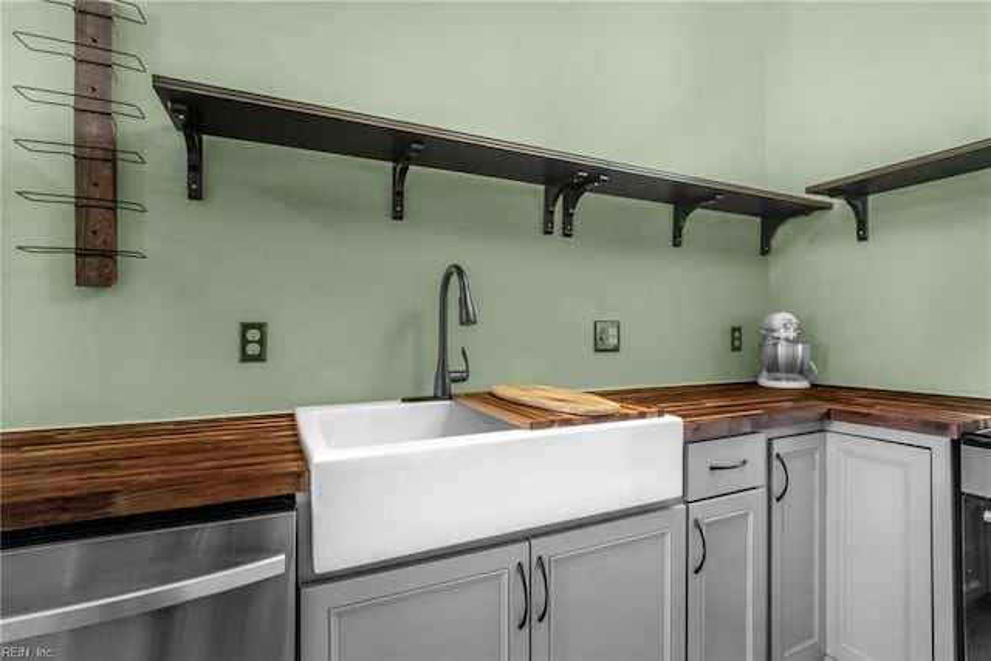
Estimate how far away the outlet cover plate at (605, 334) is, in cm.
177.1
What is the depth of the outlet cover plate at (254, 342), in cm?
127.1
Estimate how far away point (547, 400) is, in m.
1.205
